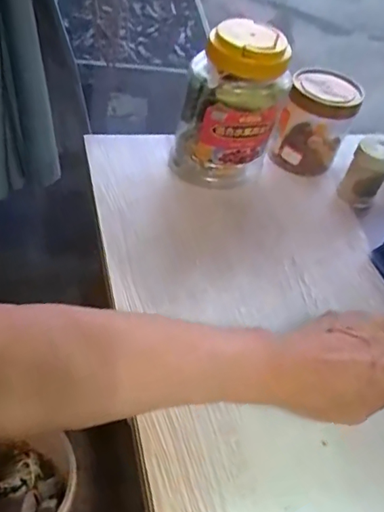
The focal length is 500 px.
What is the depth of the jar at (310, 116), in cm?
62.3
